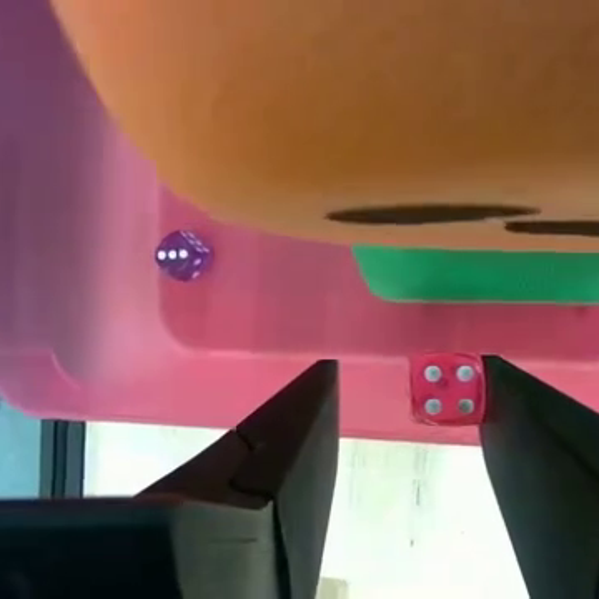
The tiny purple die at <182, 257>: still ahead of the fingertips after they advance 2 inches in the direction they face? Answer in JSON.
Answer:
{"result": true}
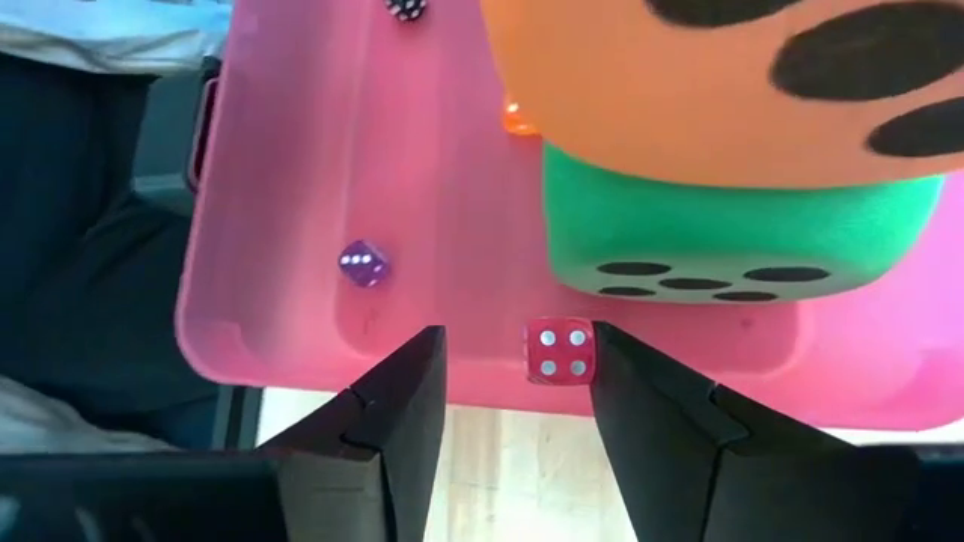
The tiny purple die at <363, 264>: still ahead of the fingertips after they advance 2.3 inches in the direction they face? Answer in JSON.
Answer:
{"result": true}
